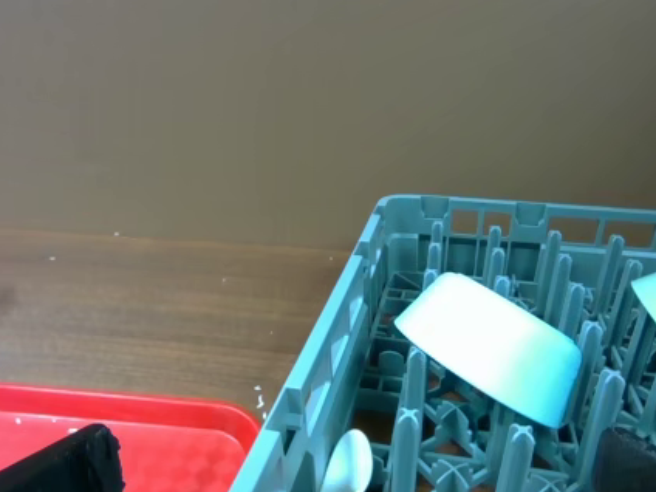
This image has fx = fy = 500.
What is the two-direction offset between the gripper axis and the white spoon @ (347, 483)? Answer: You'd move 0.2 inches left and 5.9 inches down.
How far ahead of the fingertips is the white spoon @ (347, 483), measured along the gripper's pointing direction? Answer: The white spoon @ (347, 483) is 5.1 inches ahead.
